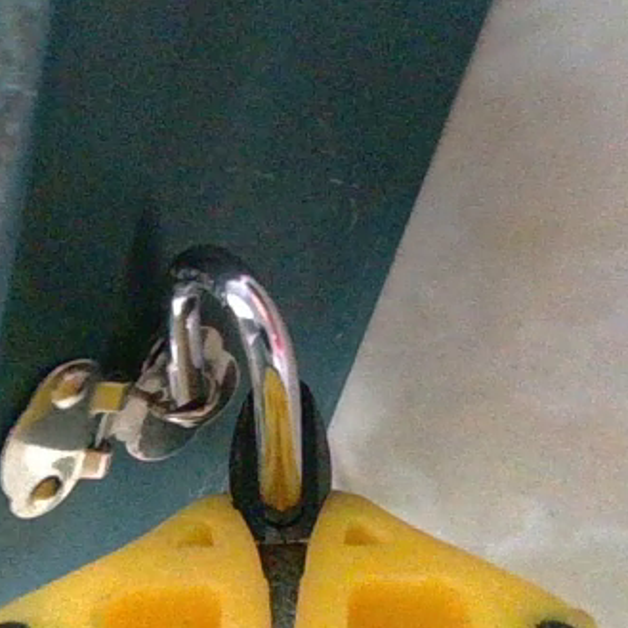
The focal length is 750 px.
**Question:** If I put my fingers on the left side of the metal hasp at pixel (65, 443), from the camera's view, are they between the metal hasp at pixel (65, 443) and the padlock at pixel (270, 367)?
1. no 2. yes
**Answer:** 1

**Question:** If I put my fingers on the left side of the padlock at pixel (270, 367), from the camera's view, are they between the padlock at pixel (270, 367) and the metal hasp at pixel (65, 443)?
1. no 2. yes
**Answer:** 2

